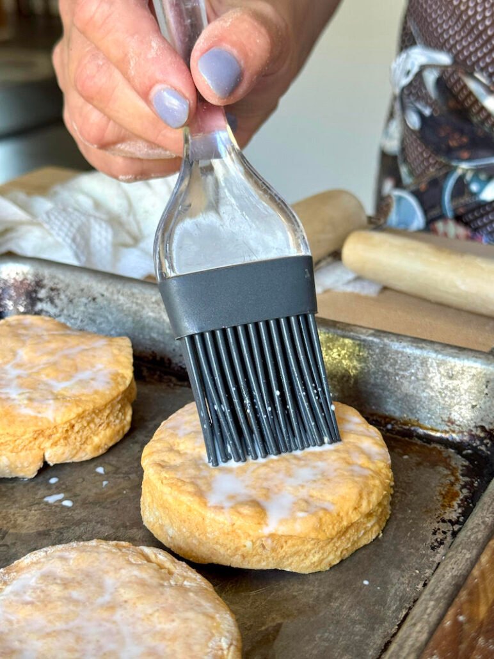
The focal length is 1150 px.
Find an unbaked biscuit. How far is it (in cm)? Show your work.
Position in the image: (267, 498)
Edge pixels: (141, 498), (390, 498)
Size in pixels = 390 − 141 = 249 px
Actual size ≈ 7.3 cm
Distance from the camera = focal length × actual size / size in pixels = 1150 × 7.3 / 249 = 33.7 cm
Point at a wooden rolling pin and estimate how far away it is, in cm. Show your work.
Position in the image: (329, 220)
Edge pixels: (309, 240), (354, 196)
Size in pixels = √((354 − 309)² + (240 − 196)²) = 63 px
Actual size ≈ 2.8 cm
Distance from the camera = focal length × actual size / size in pixels = 1150 × 2.8 / 63 = 51.1 cm
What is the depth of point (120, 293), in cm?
42.9
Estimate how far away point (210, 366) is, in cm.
34.6
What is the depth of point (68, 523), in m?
0.354
